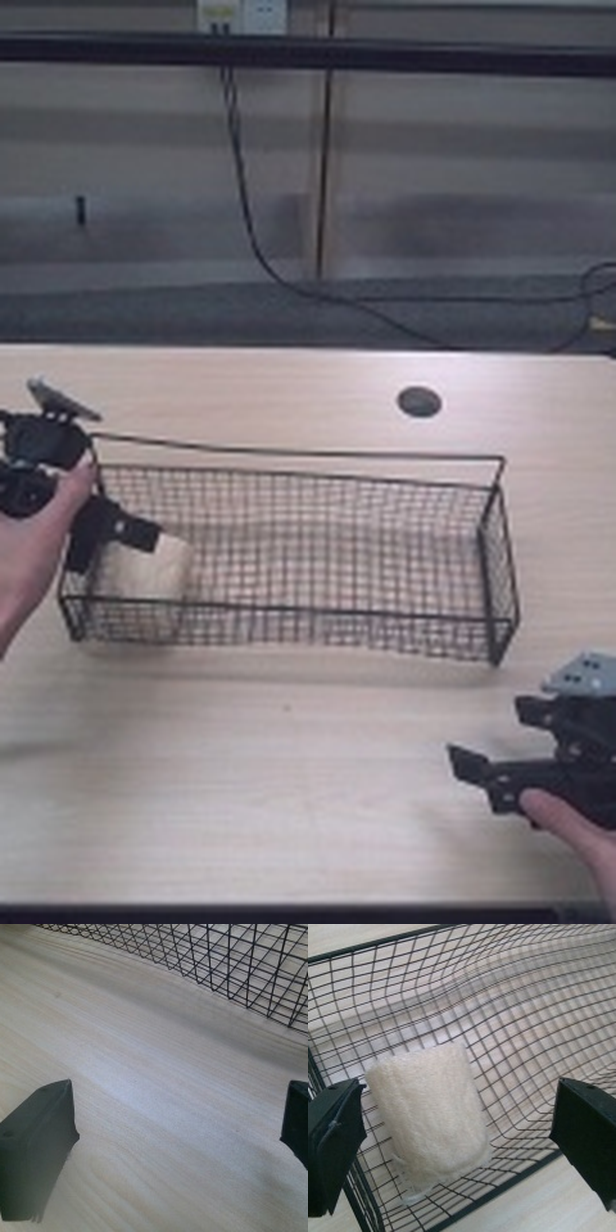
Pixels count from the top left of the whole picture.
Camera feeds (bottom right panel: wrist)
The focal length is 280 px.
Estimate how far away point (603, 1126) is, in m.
0.07
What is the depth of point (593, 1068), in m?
0.26
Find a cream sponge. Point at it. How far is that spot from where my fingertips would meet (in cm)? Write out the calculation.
Where the fingertips would meet: pixel (455, 1096), depth ≈ 11.4 cm
Cream sponge: pixel (429, 1110), depth ≈ 15.0 cm
Ahead = object depth - fingertip depth = 15.0 - 11.4 = 3.6 cm
Right of the fingertips ≈ -1.1 cm
Down from the fingertips ≈ 1.0 cm
Total distance = sqrt(ahead^2 + right^2 + down^2) = sqrt(3.6^2 + (-1.1)^2 + 1.0^2) = 3.9 cm
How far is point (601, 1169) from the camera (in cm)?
7.6
